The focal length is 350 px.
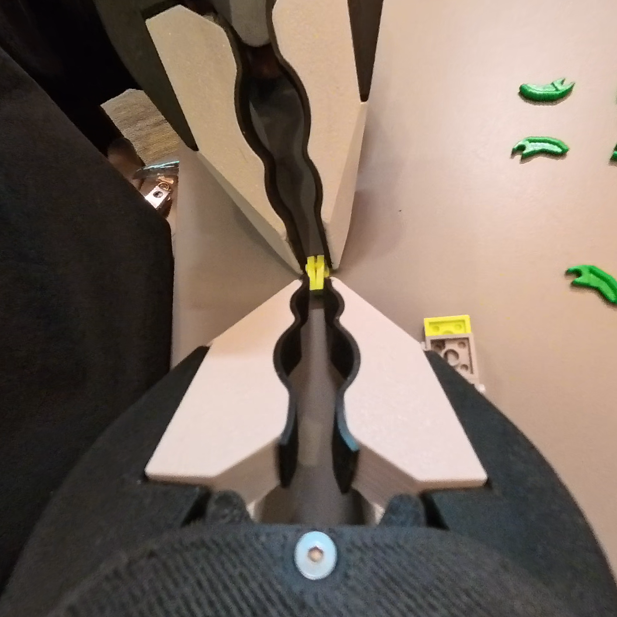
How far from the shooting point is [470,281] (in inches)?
5.43

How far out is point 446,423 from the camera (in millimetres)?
73

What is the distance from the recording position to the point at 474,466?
0.06m

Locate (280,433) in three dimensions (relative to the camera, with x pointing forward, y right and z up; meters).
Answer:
(0.071, -0.005, -0.026)

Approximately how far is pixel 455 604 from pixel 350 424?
3.3 centimetres

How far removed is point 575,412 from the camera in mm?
114

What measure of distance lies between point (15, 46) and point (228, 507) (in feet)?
1.09

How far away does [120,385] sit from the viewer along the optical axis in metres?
0.17

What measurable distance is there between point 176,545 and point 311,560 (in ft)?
0.07

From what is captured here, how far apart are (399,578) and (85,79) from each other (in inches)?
13.62

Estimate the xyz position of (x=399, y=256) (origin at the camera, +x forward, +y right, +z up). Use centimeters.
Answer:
(15.1, 3.9, 2.2)

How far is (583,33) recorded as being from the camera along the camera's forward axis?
0.485ft

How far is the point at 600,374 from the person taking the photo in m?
0.11

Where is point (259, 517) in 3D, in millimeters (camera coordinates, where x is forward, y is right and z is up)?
(142, -19, -85)

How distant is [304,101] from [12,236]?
0.14m

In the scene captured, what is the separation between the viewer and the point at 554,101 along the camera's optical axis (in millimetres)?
145

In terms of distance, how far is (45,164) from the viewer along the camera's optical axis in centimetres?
18.1

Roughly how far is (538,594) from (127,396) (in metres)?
0.16
